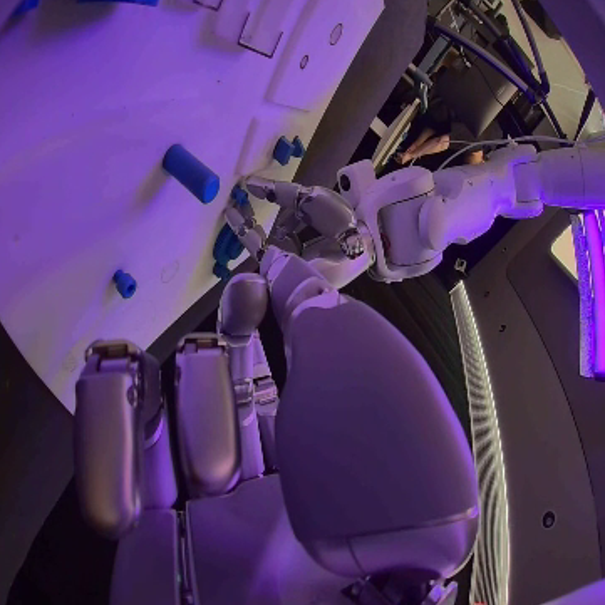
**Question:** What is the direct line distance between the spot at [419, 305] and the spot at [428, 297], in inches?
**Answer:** 14.9in

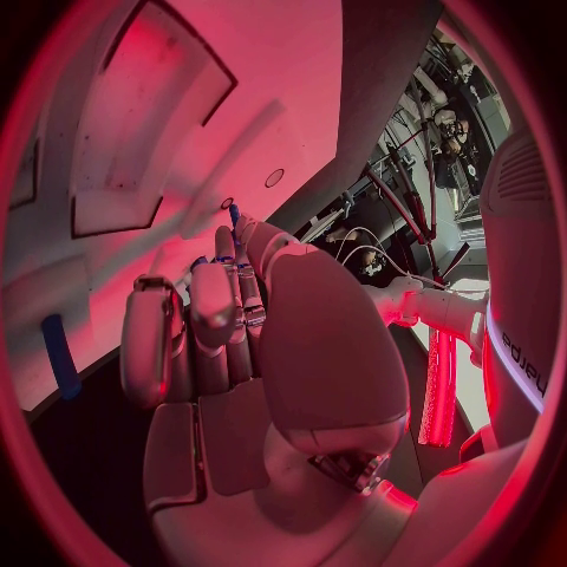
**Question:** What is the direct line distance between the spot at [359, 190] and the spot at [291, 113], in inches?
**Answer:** 54.8in

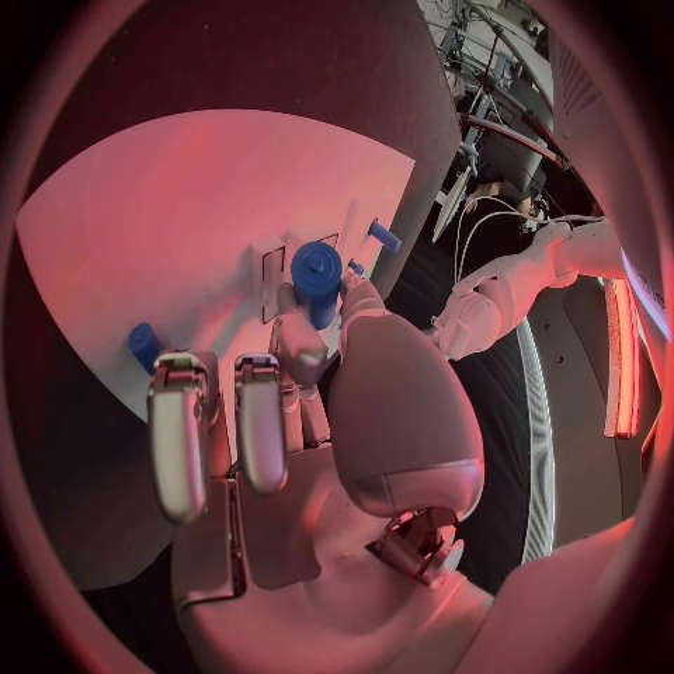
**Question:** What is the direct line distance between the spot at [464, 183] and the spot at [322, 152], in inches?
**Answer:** 66.2in

